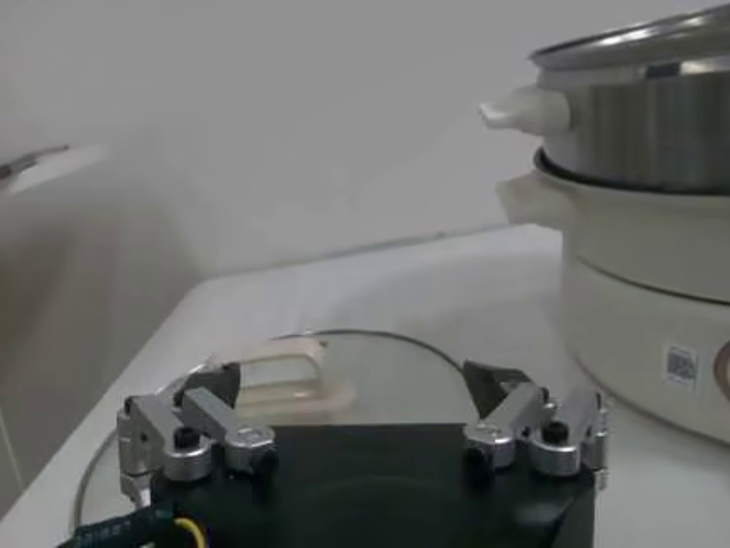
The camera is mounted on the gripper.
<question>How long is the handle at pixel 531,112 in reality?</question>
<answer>0.054 m</answer>
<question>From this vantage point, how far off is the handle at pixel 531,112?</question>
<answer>0.327 m</answer>
